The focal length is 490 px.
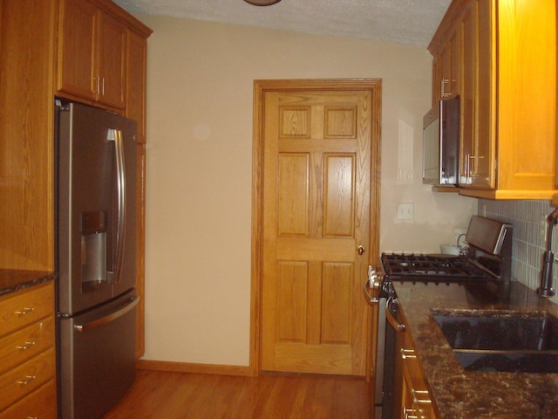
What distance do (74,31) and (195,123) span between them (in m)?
1.08

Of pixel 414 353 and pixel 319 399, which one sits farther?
pixel 319 399

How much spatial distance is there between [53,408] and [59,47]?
1.75 metres

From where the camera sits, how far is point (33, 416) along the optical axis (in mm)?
2234

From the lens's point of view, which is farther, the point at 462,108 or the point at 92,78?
the point at 92,78

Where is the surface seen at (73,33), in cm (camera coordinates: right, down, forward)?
(-103, -88, 247)

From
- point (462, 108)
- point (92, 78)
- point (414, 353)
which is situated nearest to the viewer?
point (414, 353)

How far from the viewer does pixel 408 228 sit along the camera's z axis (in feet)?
10.8

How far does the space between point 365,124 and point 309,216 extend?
74 centimetres

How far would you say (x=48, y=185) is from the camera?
7.69ft

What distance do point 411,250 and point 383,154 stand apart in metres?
0.68

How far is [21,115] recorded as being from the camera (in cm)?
238

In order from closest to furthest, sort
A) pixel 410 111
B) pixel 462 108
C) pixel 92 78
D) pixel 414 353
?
pixel 414 353 → pixel 462 108 → pixel 92 78 → pixel 410 111

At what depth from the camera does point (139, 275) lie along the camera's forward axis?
3.38 m

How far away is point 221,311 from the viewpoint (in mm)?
3445

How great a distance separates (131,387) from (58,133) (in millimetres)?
1684

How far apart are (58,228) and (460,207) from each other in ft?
7.97

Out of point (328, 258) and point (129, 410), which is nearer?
point (129, 410)

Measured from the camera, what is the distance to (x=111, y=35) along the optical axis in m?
2.85

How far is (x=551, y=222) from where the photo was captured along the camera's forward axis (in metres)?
1.87

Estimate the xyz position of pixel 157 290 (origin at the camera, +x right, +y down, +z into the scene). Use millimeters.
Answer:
(-867, 575, 3492)

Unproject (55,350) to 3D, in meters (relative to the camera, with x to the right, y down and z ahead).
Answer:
(-1.09, 0.69, 2.39)

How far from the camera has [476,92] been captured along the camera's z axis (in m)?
1.93
